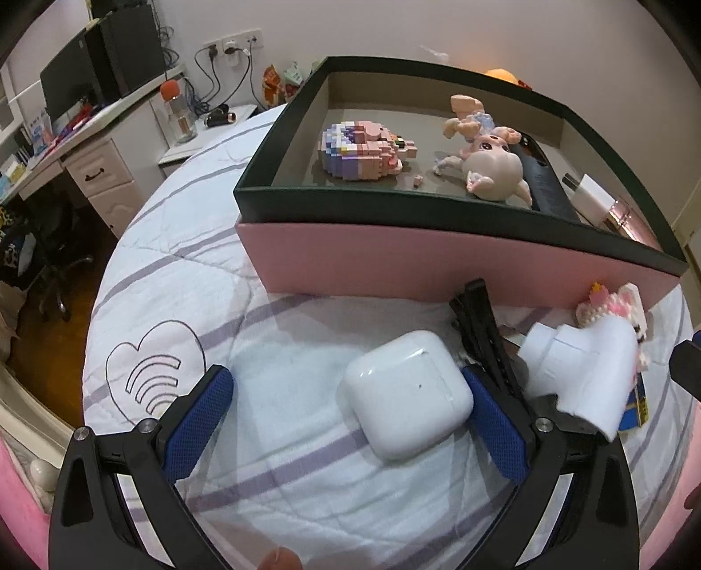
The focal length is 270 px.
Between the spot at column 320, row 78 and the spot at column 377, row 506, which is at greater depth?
the spot at column 320, row 78
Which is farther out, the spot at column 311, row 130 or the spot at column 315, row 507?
the spot at column 311, row 130
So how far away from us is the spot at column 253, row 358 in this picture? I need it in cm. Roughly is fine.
about 11 cm
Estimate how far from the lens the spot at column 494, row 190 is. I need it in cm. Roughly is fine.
about 14 cm
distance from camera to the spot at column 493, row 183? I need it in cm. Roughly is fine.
about 13 cm
